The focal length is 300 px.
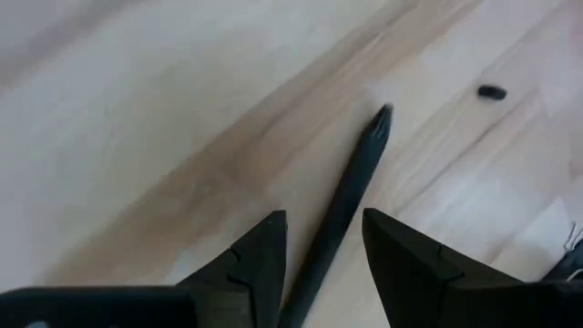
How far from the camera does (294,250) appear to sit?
0.091 meters

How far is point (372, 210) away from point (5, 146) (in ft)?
0.323

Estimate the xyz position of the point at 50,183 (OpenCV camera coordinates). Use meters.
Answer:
(-0.053, 0.004, 0.064)

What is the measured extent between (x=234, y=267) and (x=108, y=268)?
3.1 cm

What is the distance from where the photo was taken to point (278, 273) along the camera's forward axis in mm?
86

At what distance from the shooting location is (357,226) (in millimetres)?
100

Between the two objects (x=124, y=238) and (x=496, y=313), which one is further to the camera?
(x=124, y=238)

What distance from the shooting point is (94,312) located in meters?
0.035

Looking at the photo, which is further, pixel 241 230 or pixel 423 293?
pixel 241 230

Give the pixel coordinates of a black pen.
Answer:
(351, 197)

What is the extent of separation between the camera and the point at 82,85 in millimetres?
60

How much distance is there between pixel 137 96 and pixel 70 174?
0.074ft

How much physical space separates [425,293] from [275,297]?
0.134 feet

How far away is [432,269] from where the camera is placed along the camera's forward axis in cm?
6.2

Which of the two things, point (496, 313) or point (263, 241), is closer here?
point (496, 313)

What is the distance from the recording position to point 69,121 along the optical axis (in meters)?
0.060

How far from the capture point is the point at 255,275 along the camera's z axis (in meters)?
0.063

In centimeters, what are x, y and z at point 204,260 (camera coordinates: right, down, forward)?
(-2.5, 2.6, 8.2)
